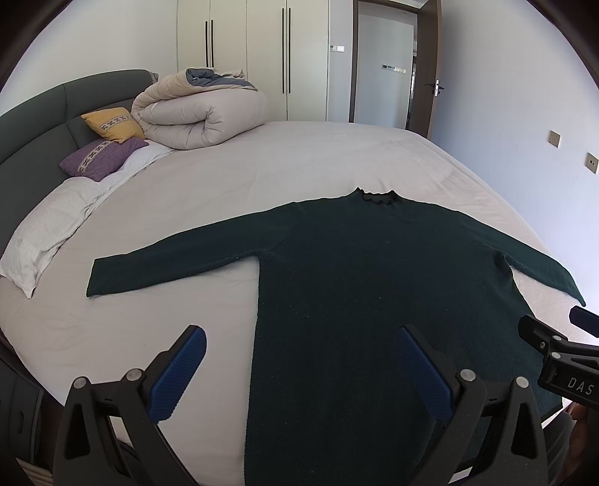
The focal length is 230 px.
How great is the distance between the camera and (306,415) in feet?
0.65

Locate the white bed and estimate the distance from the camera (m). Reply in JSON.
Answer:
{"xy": [300, 165], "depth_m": 0.711}

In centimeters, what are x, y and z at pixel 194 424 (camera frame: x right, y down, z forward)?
(-11.4, 18.2, 18.6)

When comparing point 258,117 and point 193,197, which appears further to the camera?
point 258,117

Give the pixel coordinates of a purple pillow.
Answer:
(101, 161)

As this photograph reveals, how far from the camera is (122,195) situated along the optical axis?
0.63m

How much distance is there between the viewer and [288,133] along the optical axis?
1.08 metres

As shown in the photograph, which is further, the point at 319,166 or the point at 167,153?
the point at 167,153

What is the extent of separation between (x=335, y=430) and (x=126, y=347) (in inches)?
11.59

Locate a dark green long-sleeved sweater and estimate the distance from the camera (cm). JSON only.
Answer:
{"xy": [359, 284], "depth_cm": 32.8}

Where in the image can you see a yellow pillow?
[112, 123]

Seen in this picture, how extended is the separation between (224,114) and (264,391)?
3.657 feet

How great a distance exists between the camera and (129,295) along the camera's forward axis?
12.37 inches

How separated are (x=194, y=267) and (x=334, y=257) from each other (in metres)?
0.23

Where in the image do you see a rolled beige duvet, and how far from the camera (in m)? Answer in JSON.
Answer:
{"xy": [198, 112], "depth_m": 0.858}

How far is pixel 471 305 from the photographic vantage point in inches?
11.08

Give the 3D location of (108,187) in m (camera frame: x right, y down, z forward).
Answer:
(-0.789, -0.296, 0.684)

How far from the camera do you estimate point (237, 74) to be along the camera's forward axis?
1065 millimetres

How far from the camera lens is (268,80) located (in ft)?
5.62

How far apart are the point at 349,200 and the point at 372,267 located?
213 millimetres

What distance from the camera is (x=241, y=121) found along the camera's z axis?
1.02m

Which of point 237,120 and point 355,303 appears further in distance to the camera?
point 237,120
